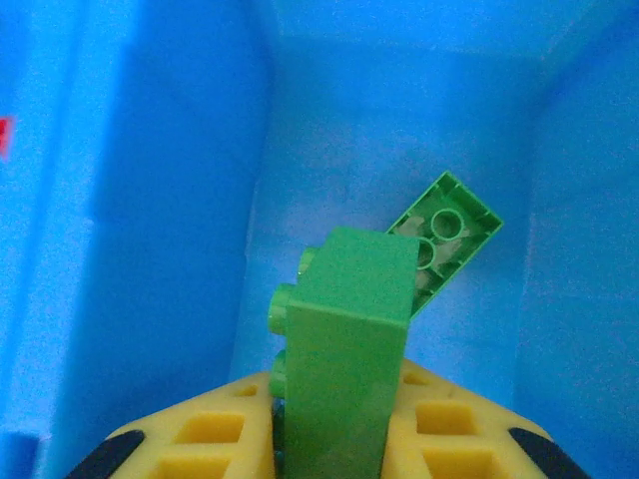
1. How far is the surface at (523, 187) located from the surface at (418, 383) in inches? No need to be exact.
Approximately 5 inches.
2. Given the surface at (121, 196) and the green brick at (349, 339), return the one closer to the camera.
The green brick at (349, 339).
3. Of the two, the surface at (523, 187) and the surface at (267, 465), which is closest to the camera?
The surface at (267, 465).
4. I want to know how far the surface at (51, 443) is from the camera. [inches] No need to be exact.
Approximately 3 inches.
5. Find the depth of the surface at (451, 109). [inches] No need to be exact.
Approximately 7 inches.
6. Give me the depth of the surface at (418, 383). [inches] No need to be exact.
Approximately 3 inches.
